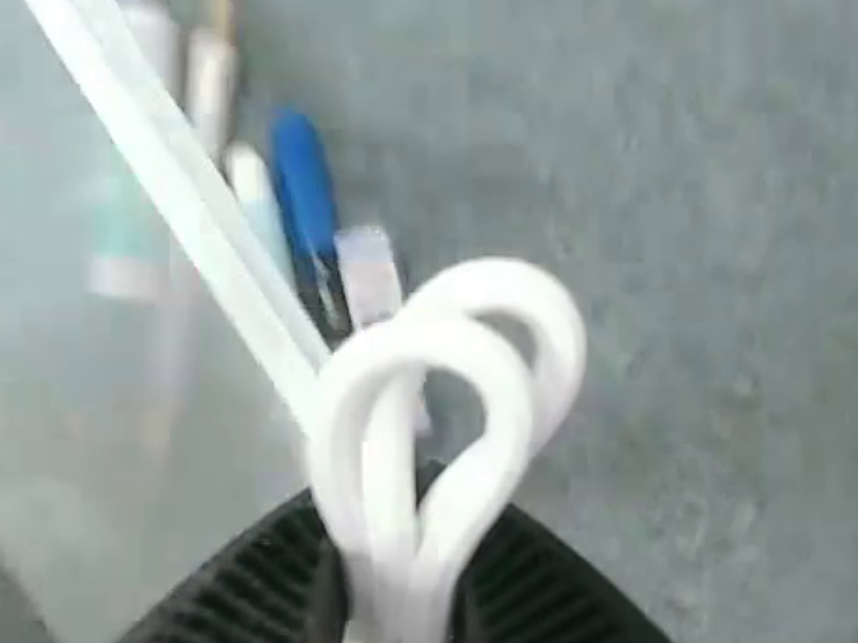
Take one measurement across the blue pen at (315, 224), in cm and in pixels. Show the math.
Actual size: about 1.5 cm
Endpoints: (286, 231), (335, 220)
Size in the image = sqrt((335 - 286)^2 + (231 - 220)^2) = 50 px
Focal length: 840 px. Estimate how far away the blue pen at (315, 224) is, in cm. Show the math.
Distance = focal length * actual size / size in the image = 840 * 1.5 / 50 = 25.2 cm
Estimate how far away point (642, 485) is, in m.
0.26
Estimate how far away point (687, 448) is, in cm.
26.2
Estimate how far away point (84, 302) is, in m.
0.27
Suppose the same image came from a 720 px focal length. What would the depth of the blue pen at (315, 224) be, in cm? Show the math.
Distance = focal length * actual size / size in the image = 720 * 1.5 / 50 = 21.6 cm
